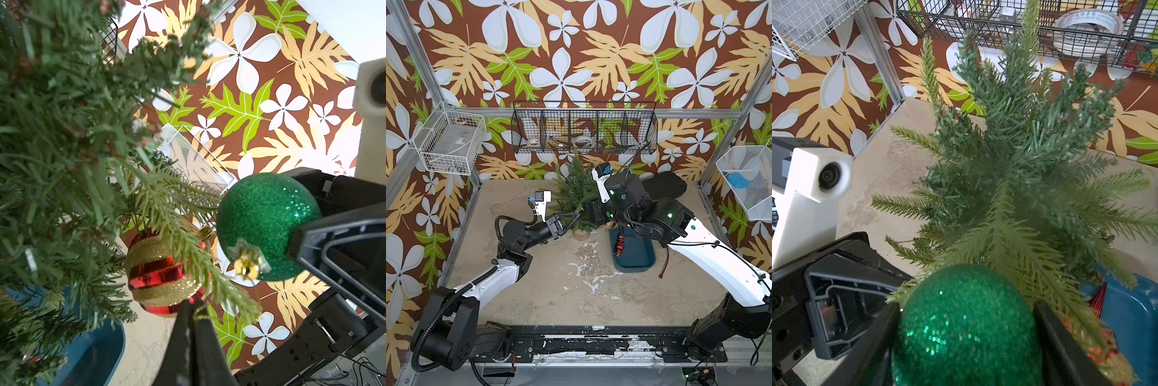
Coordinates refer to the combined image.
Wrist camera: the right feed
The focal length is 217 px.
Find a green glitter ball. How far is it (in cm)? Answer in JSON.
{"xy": [966, 337], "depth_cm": 6.8}
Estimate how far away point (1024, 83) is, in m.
0.171
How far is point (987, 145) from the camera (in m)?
0.168
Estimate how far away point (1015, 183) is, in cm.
16.6
